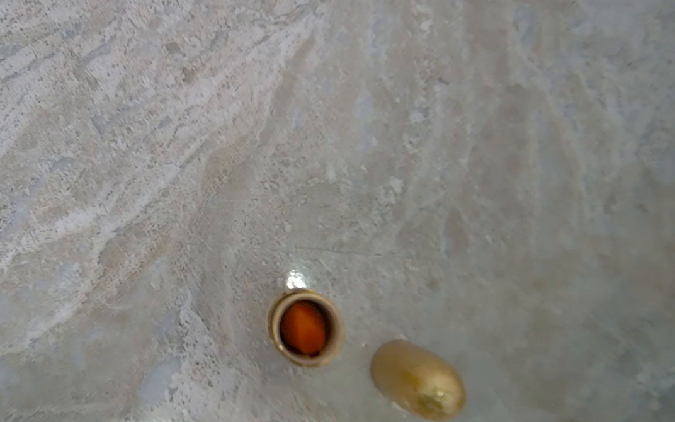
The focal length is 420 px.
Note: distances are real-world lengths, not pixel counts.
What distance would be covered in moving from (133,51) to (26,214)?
0.079 meters

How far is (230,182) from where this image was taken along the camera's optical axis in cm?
16.3

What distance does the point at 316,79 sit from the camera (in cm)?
17.7

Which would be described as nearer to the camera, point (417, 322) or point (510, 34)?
point (417, 322)

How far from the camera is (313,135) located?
17.2 cm

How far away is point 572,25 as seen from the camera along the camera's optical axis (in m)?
0.195

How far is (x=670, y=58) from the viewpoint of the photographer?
197 mm

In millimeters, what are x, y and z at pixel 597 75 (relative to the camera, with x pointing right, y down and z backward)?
(88, -45, -192)

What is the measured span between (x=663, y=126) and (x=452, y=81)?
2.78 inches

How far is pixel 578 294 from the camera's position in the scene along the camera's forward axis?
0.176 m

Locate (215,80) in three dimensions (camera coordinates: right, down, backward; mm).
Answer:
(-50, -50, -170)

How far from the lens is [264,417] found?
0.150 meters

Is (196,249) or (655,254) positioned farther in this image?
(655,254)

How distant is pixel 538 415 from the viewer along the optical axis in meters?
0.166

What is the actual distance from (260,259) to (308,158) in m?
0.041

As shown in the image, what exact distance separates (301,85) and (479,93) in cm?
6.6

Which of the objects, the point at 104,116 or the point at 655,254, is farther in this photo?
the point at 655,254

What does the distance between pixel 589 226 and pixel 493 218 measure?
3.1 centimetres

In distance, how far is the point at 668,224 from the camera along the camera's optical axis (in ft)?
0.607

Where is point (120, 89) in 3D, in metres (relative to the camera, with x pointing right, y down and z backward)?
(-0.090, -0.048, -0.163)

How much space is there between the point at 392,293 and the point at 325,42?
0.313ft
